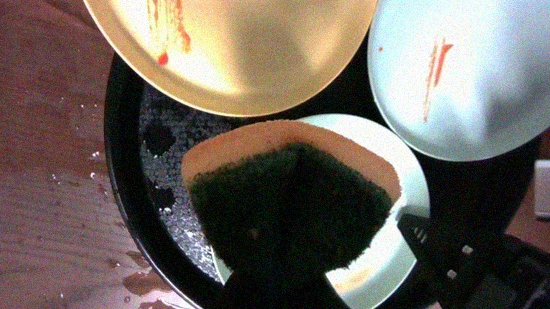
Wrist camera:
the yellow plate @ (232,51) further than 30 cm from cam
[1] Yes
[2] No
[2]
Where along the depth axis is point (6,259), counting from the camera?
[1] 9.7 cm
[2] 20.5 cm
[2]
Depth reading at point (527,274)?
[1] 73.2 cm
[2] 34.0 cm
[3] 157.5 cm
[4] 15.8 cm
[4]
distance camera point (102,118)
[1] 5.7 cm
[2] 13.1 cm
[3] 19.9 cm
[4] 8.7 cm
[3]
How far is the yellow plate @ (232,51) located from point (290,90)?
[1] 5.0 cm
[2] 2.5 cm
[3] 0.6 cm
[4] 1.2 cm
[1]
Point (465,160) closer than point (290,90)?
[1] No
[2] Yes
[1]
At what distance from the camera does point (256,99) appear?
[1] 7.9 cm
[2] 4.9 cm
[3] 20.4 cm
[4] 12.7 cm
[3]
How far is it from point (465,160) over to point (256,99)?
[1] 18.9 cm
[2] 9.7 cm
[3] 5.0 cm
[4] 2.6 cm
[1]
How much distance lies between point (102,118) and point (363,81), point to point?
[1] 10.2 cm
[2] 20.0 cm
[2]
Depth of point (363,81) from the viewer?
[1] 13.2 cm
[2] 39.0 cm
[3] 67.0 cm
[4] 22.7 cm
[4]
